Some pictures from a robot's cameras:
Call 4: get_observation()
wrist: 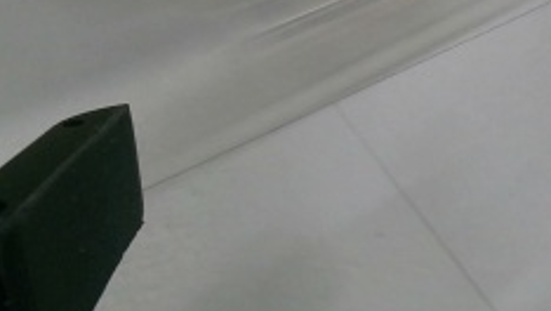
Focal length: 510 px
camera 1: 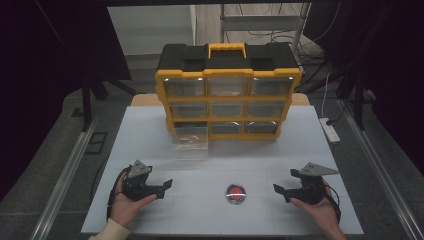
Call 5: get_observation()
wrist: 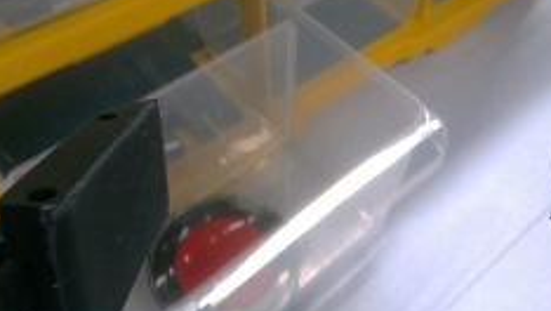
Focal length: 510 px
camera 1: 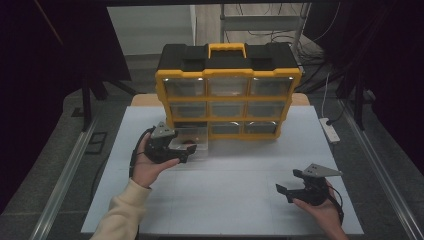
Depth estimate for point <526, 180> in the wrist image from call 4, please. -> Somewhere near 156 mm.
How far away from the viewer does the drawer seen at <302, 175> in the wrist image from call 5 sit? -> Close to 272 mm.
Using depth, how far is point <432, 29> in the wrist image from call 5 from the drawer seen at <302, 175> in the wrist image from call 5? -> Roughly 130 mm.
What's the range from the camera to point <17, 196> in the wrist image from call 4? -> Its depth is about 69 mm.
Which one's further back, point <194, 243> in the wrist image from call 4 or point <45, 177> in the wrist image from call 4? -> Farther: point <194, 243> in the wrist image from call 4
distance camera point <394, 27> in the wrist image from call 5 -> Point <394, 27> in the wrist image from call 5 sits about 307 mm away.
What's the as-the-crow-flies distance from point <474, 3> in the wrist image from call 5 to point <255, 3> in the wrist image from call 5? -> Looks like 184 mm.
